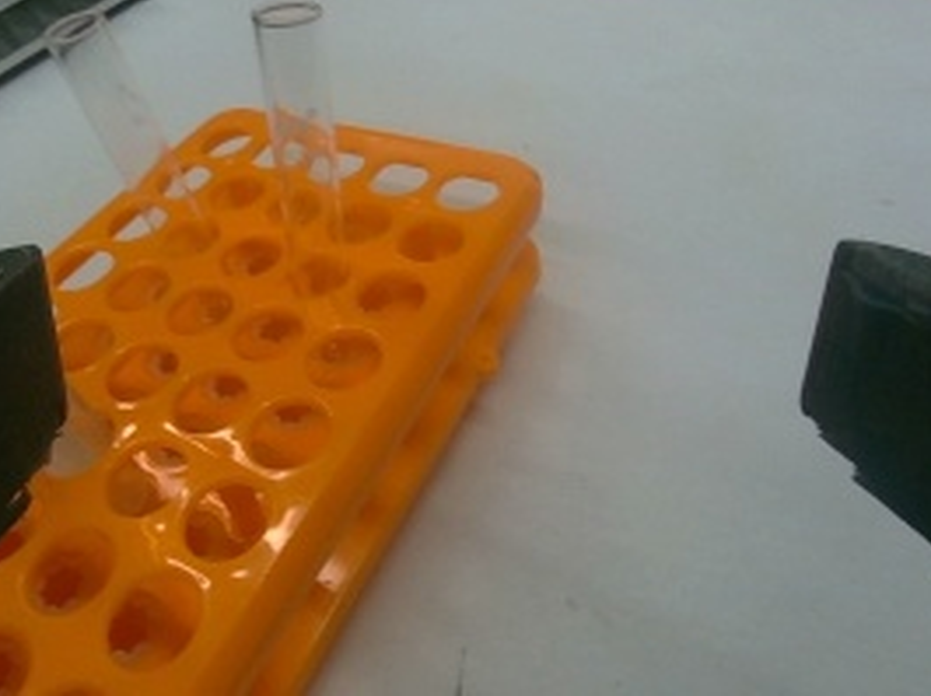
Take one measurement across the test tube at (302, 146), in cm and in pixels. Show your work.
Actual size: about 1.4 cm
Endpoints: (275, 150), (334, 143)
Size in the image = sqrt((334 - 275)^2 + (150 - 143)^2) = 59 px
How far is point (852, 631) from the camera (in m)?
0.159
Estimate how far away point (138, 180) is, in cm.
20.1
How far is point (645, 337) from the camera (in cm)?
22.9
